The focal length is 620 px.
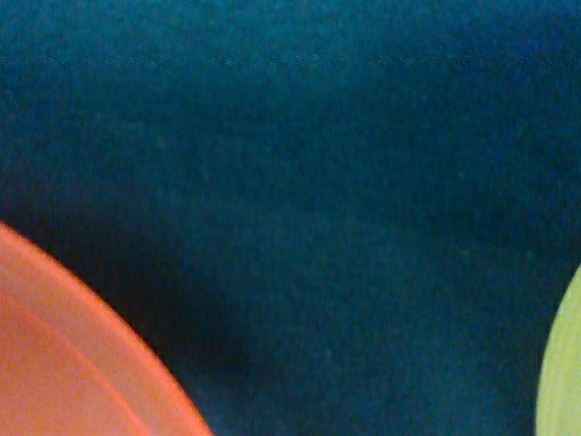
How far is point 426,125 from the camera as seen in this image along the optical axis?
0.103 meters

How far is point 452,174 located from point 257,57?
1.49 inches

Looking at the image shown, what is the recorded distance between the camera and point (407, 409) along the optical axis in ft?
0.341

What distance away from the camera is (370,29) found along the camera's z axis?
103 mm

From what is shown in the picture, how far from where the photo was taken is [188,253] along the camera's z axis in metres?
0.104

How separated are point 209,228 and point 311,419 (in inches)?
1.43

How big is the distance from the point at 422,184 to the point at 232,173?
0.032 meters

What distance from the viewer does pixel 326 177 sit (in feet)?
0.340

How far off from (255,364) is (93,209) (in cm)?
3.8

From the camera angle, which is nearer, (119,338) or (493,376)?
(119,338)

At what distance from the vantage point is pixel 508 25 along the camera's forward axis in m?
0.103

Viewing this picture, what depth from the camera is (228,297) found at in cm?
10.4

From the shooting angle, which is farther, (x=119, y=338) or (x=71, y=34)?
(x=71, y=34)

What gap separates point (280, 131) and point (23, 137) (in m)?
0.043

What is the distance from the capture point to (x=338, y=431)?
0.104 metres

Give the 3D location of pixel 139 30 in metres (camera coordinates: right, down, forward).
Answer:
(-0.025, -0.031, 0.104)

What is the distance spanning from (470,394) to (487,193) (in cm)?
3.4

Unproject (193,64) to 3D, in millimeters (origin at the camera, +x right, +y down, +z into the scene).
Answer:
(-16, -26, 104)

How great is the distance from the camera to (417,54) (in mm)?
103

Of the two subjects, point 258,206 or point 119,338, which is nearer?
point 119,338

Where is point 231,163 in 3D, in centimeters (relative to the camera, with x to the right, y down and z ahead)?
(-1.0, -0.9, 10.4)
